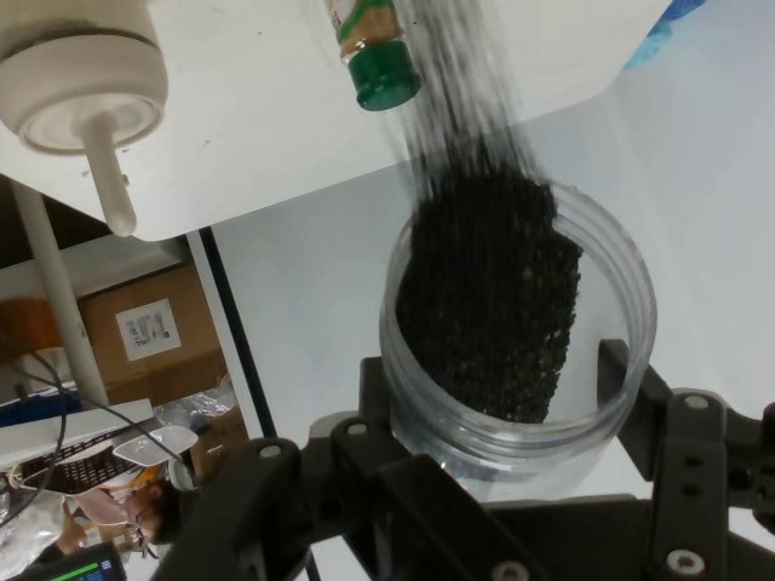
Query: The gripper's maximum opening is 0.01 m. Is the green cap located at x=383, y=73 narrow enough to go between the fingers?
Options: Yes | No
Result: No
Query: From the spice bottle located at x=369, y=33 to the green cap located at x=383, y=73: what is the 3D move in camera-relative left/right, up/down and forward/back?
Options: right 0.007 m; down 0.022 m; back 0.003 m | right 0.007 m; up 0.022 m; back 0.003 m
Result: right 0.007 m; down 0.022 m; back 0.003 m
